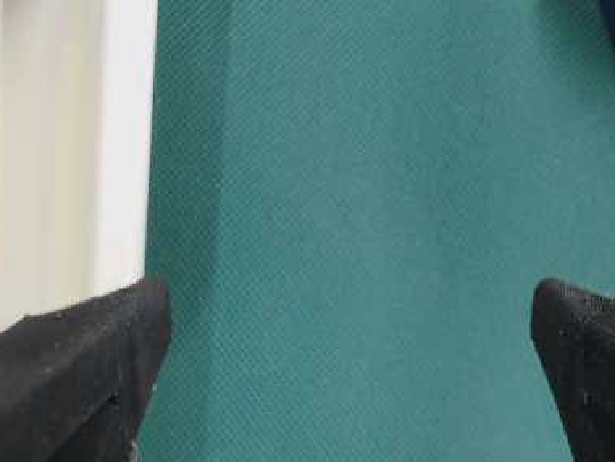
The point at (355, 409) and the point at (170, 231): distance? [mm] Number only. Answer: 60
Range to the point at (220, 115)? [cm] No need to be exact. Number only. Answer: 24
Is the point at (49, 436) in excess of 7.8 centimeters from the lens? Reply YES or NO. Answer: YES.
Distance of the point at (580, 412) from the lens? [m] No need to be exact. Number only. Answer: 0.14
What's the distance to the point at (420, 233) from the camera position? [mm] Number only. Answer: 242
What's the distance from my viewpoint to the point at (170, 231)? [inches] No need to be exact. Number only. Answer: 9
